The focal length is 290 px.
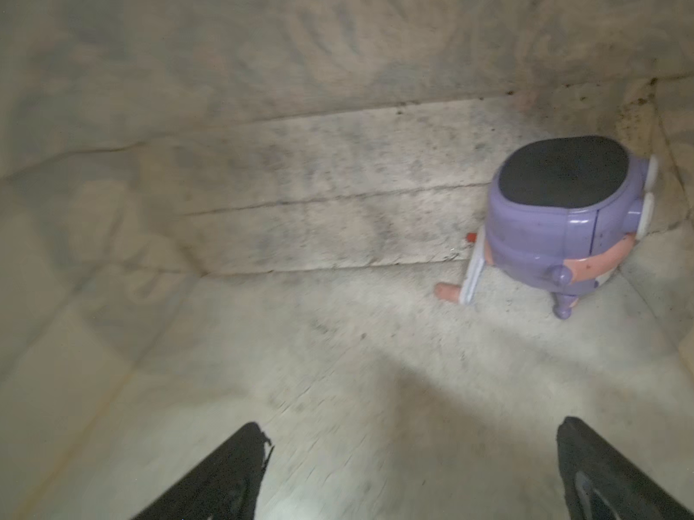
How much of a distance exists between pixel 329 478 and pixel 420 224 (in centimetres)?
18.1

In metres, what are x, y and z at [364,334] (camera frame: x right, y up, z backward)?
(0.015, -0.054, -0.224)

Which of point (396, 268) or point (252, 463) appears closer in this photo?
point (252, 463)

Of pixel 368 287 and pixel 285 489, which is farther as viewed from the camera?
pixel 368 287

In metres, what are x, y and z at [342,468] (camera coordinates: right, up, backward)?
(-0.002, -0.118, -0.176)

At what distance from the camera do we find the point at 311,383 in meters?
0.213

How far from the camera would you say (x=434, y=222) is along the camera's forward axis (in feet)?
0.788

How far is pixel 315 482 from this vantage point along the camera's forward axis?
0.176 meters

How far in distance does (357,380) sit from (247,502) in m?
0.128

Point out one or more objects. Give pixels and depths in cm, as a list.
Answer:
- purple pencil sharpener [565,216]: 14.0 cm

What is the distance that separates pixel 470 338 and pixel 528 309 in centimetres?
4.8

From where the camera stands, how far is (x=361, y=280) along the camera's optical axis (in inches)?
9.85

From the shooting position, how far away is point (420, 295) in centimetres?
22.8

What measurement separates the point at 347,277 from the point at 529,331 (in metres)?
0.146

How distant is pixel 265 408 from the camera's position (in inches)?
8.34

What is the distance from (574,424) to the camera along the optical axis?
7.5 cm

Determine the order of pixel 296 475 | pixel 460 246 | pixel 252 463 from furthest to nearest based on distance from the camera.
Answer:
1. pixel 460 246
2. pixel 296 475
3. pixel 252 463

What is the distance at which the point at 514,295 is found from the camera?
0.206 meters
